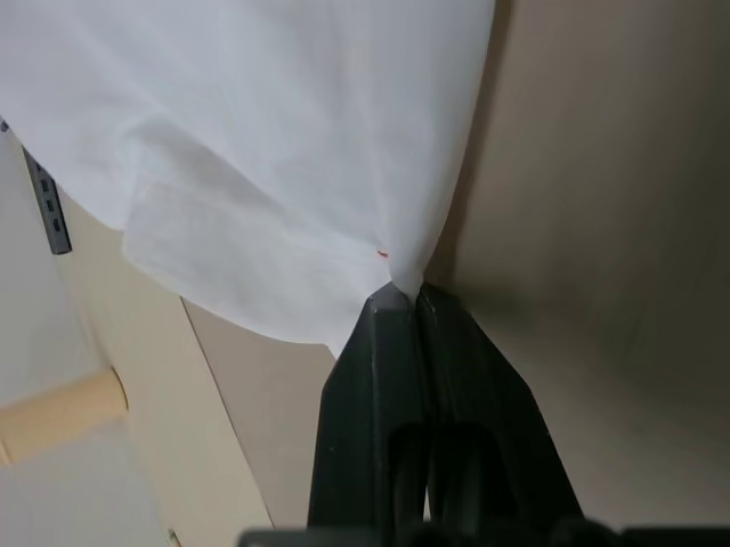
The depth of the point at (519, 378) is 66 millimeters.
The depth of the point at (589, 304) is 74 millimeters.
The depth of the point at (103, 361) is 558 millimeters.
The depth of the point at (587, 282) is 73 millimeters.
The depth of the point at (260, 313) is 138 millimeters.
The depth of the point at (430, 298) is 80 millimeters.
